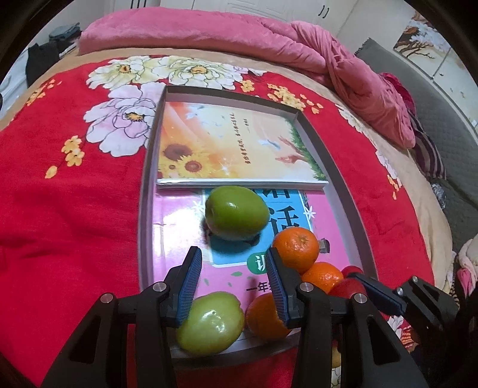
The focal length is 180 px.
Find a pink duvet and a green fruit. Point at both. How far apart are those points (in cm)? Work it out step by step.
Pink duvet: at (299, 60), depth: about 49.5 cm
Green fruit: at (237, 212), depth: about 13.2 cm
Gap in the image plane: about 58.7 cm
Depth gap = 49.5 - 13.2 = 36.3 cm
Distance = sqrt(gap in the image plane^2 + depth gap^2) = sqrt(58.7^2 + 36.3^2) = 69.0 cm
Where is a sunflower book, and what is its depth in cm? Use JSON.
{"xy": [233, 149], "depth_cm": 20.3}
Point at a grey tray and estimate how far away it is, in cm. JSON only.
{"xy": [145, 209], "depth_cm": 13.2}
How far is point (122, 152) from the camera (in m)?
0.164
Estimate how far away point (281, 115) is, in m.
0.279
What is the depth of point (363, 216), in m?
0.230
